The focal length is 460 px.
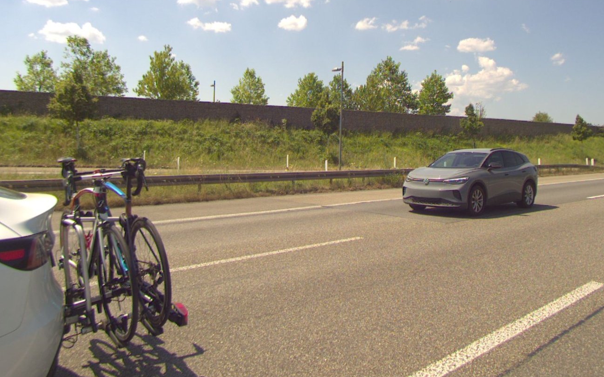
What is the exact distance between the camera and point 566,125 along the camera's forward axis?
67549 millimetres

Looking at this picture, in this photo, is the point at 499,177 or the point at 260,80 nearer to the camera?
the point at 499,177

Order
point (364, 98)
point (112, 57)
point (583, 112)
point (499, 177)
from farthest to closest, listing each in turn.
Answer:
point (583, 112) > point (112, 57) > point (364, 98) > point (499, 177)

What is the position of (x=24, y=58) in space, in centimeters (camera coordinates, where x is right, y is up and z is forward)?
(-3213, 1452, 5203)

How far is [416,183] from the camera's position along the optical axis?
39.2 feet

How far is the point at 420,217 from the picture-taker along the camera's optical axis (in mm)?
10617

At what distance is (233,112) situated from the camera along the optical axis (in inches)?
1554

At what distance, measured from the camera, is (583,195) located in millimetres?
16159

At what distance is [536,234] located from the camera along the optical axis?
8.56 metres

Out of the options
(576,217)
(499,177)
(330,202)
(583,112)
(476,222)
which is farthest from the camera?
(583,112)

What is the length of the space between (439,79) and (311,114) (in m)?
27.8

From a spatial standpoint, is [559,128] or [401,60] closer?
[401,60]

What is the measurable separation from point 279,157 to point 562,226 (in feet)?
94.1

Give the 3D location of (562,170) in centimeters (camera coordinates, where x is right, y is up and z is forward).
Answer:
(1804, 122, 3258)

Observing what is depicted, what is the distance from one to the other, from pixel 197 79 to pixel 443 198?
179 feet

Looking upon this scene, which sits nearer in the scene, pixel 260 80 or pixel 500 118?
pixel 500 118

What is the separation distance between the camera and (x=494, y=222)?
32.7 ft

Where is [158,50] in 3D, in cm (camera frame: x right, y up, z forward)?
(-1216, 1120, 3821)

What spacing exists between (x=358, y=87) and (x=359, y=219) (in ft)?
135

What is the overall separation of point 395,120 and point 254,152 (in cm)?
1917

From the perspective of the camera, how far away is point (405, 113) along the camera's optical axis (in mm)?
49443

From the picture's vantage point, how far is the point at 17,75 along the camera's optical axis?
168ft

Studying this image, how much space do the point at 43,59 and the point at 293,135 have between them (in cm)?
3305
